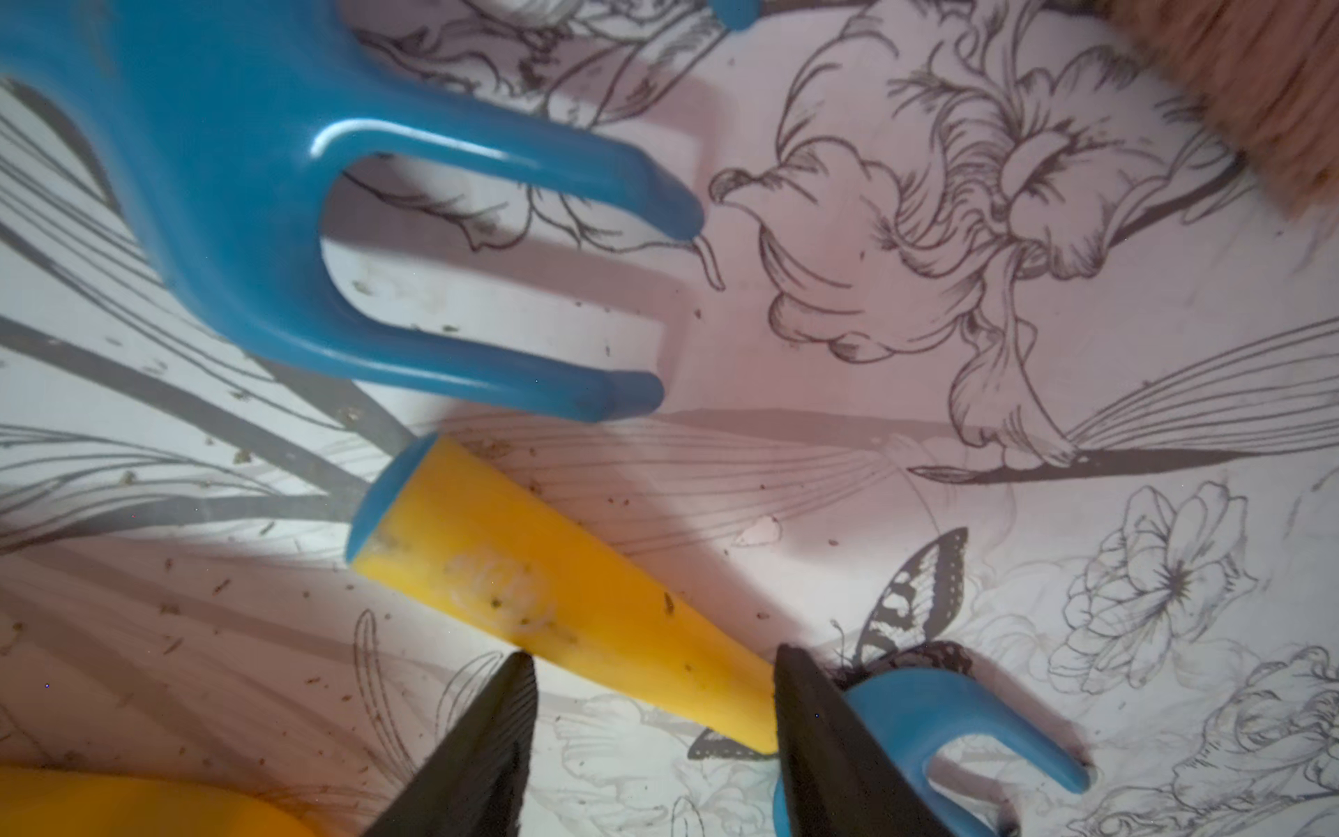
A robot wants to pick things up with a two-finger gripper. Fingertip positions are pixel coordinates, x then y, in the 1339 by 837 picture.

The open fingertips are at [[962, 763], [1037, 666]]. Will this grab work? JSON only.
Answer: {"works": true}

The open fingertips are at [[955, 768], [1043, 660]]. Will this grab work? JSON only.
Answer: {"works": true}

